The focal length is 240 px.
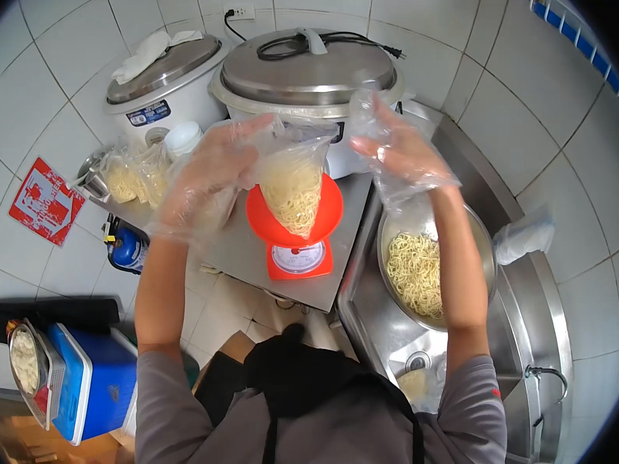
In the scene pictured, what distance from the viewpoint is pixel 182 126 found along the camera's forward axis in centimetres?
54.5

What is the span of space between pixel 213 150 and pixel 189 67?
0.486 meters

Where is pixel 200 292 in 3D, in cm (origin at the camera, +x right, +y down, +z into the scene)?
(-66.5, 37.0, 132.2)

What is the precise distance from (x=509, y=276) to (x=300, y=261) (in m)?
0.687

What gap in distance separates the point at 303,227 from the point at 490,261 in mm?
486

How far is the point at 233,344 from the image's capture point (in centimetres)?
120.1

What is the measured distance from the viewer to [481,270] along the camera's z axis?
9.49 inches

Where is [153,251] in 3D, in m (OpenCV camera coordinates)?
(-0.155, 0.019, 0.201)

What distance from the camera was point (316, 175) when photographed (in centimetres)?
33.3

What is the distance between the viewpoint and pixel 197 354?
3.797 ft

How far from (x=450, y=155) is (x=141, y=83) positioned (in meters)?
0.967

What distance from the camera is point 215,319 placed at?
4.097 ft

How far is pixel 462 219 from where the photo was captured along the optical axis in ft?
0.758

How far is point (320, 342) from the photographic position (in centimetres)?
121.5

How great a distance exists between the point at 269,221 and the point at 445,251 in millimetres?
273

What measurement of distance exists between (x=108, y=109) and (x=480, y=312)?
96.4 cm

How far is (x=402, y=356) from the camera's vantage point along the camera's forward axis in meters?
0.793

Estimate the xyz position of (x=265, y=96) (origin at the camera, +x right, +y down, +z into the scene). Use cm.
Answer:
(-8.3, -27.2, 41.4)
